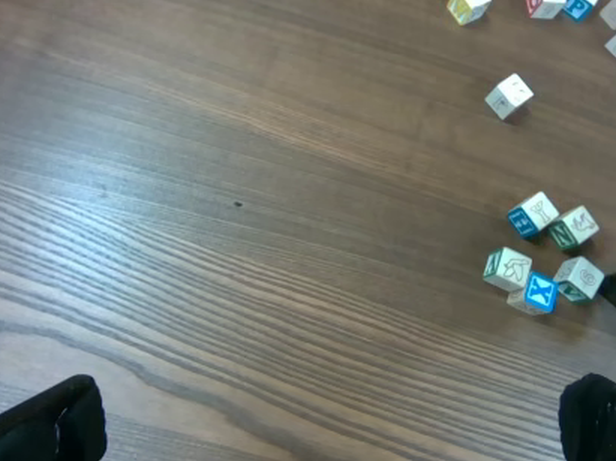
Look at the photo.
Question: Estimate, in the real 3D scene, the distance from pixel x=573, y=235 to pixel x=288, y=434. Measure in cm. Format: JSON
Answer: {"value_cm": 32.0}

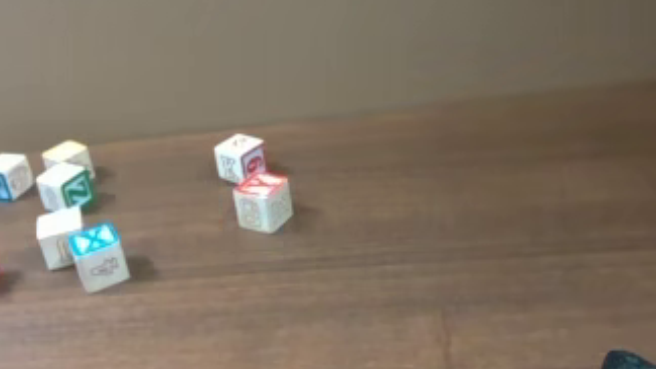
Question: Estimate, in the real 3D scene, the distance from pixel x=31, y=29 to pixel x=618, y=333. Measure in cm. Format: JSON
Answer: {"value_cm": 52.3}

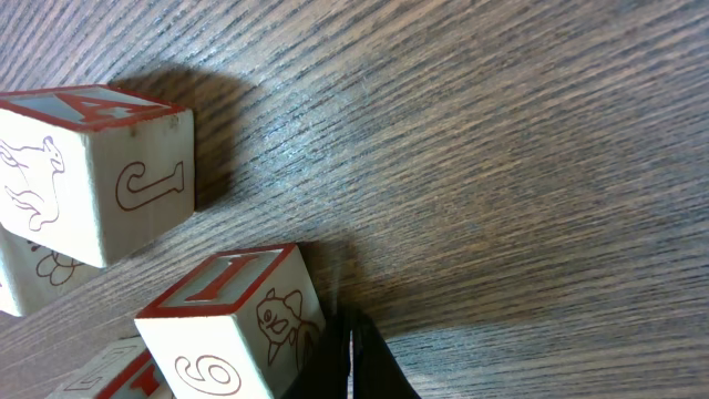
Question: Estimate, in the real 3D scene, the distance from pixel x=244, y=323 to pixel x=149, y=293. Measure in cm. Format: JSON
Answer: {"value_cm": 7.1}

